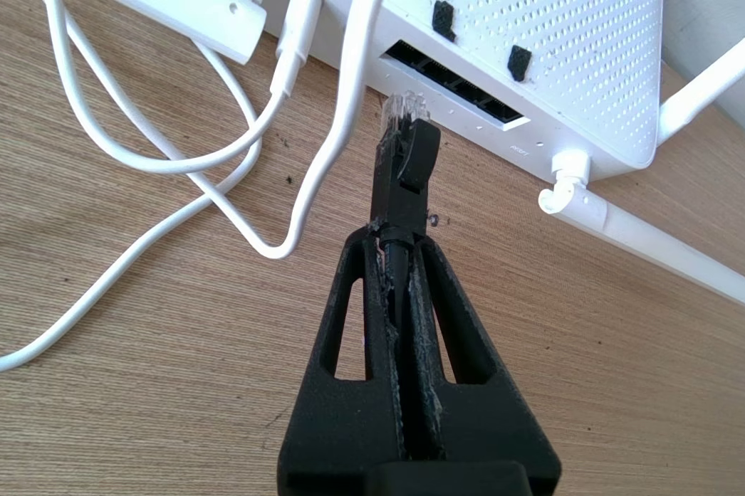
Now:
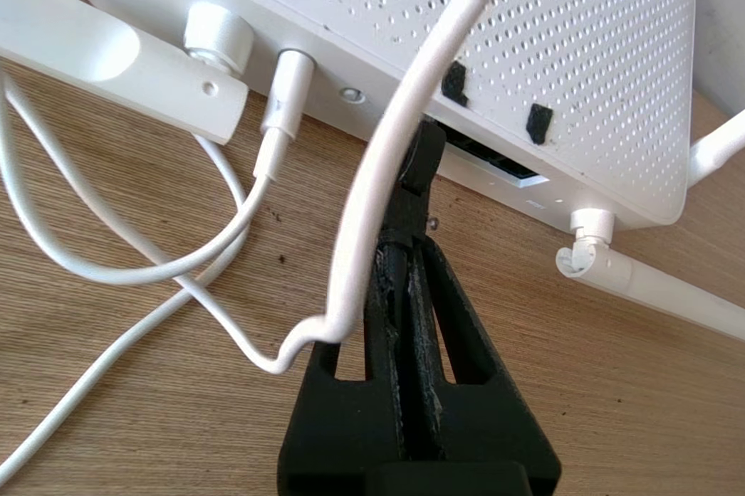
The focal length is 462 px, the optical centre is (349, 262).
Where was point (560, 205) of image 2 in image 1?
[542, 149]
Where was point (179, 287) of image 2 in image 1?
[199, 194]
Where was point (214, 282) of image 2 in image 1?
[230, 192]
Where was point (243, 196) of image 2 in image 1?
[255, 117]
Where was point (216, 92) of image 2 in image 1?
[240, 11]
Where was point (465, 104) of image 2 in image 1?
[453, 40]
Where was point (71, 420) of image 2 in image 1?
[105, 301]
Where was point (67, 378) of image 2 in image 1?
[101, 263]
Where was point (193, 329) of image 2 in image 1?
[210, 233]
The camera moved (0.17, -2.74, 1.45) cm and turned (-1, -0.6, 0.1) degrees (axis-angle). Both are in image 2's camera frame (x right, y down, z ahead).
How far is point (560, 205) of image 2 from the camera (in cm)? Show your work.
In image 1: (542, 149)
Lens distortion: small
With the camera's turn undone = (542, 149) rotated by (1, 0.6, -0.1) degrees = (548, 140)
Shift in y = 140 - 205 = -65 px
Pixels from centre = 140 - 262 = -122 px
Depth = (focal length * move down - pixels from centre * move ahead) / shift = (462 * (-2.74) - (-122) * 1.45) / (-65) = (-1265.88 - (-176.9)) / (-65) = -1088.98 / (-65) = 16.8 cm
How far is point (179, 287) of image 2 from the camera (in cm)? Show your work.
In image 1: (199, 194)
Lens distortion: small
With the camera's turn undone = (199, 194) rotated by (1, 0.6, -0.1) degrees = (204, 186)
Shift in y = 186 - 287 = -101 px
Pixels from centre = 186 - 262 = -76 px
Depth = (focal length * move down - pixels from centre * move ahead) / shift = (462 * (-2.74) - (-76) * 1.45) / (-101) = (-1265.88 - (-110.2)) / (-101) = -1155.68 / (-101) = 11.4 cm
